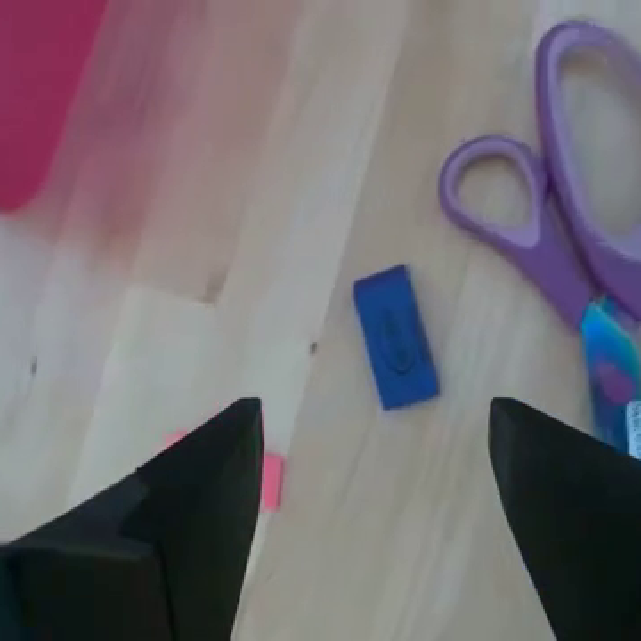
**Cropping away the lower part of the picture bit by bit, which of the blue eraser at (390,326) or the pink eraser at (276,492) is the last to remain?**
the blue eraser

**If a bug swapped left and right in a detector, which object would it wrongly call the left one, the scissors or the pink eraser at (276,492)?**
the scissors

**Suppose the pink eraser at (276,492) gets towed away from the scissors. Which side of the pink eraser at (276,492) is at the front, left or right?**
left

